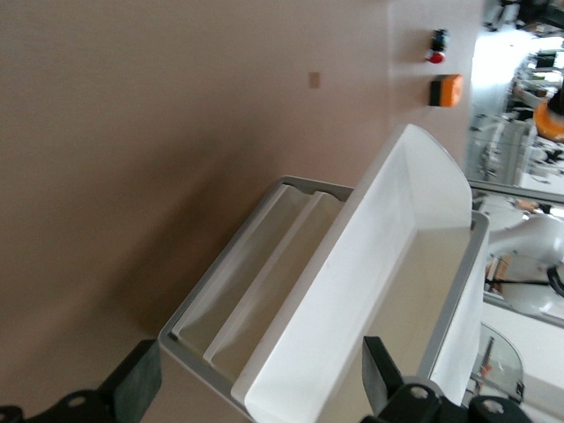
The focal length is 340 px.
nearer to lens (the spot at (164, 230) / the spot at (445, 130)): The spot at (164, 230).
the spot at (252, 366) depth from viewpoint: 0.217 meters.
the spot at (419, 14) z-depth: 0.786 meters.
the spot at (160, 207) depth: 0.372 meters.
